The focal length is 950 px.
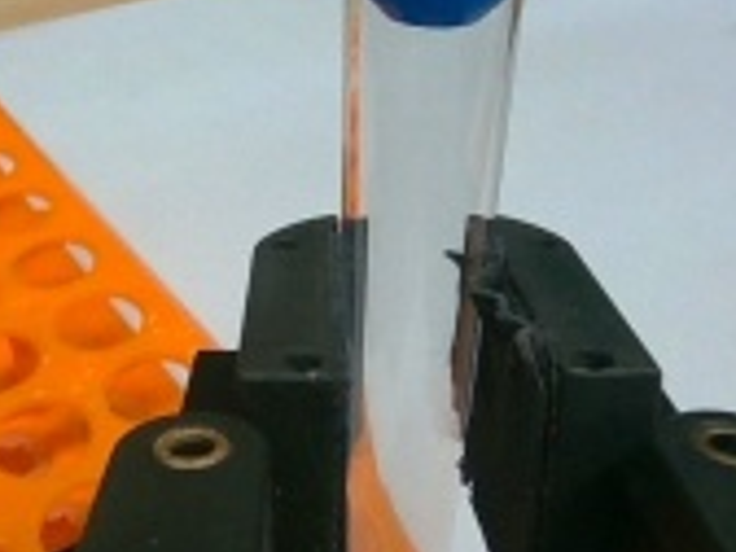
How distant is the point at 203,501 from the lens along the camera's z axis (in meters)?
0.06

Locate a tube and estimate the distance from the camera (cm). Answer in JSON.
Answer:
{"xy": [422, 313], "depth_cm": 7.9}

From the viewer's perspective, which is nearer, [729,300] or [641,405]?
[641,405]

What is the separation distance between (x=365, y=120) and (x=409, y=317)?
0.058 ft

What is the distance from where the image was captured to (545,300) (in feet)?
0.26

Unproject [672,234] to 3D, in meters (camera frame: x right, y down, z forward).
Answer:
(0.100, -0.014, 0.320)

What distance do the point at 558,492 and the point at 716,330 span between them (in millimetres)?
226

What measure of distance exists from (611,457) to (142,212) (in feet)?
0.82

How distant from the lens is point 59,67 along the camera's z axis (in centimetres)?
37.1

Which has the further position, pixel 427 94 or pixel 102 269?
pixel 102 269

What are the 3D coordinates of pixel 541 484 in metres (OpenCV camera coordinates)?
(0.013, 0.016, 0.074)

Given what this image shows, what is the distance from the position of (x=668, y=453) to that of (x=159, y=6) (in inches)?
15.46

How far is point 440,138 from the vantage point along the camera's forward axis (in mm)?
69

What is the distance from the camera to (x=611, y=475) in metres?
0.07

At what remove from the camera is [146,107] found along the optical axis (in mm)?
353

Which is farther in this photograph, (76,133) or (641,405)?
(76,133)

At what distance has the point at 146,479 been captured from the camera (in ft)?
0.22

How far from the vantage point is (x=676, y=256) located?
0.31m
